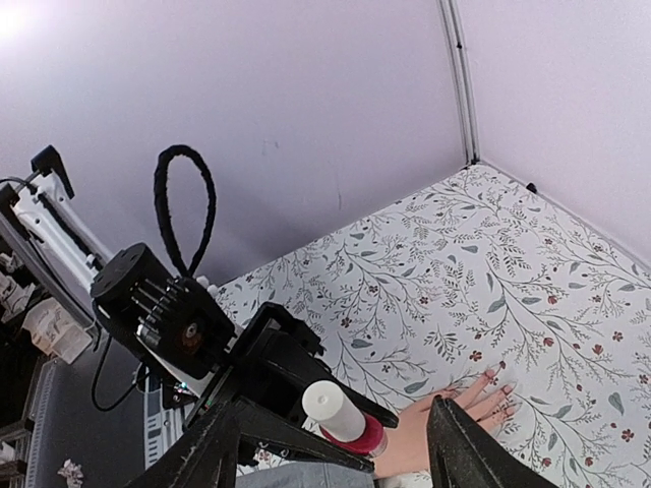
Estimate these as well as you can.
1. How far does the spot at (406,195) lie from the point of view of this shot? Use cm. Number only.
81.5
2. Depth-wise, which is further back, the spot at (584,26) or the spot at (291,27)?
spot at (291,27)
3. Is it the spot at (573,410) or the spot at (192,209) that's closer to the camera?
spot at (573,410)
